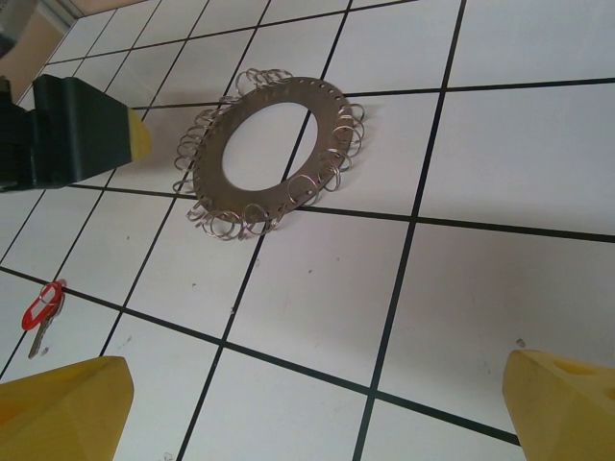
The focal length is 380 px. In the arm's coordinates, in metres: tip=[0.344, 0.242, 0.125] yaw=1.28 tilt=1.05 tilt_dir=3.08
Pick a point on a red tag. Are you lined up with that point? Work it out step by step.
Red tag: at (50, 297)
Where the gripper would land if lowered straight down: (405, 416)
Offset right in the image ≈ -0.287 m
Offset up in the image ≈ 0.106 m
Image right, in the arm's axes = (cos(yaw), sin(yaw)) = (cos(1.28), sin(1.28)) = (0.287, 0.958)
Image up, in the arm's axes = (-sin(yaw), cos(yaw)) = (-0.958, 0.287)
Move = offset right * image right + offset up * image up = -0.287 * (0.287, 0.958) + 0.106 * (-0.958, 0.287) = (-0.184, -0.245) m
Target = tip + move = (0.344, 0.242) + (-0.184, -0.245) = (0.160, -0.003) m
Distance to move = sqrt((-0.184)^2 + (-0.245)^2) = 0.306 m
Lined up (within 0.02 m)? 0.306 >= 0.02, so no
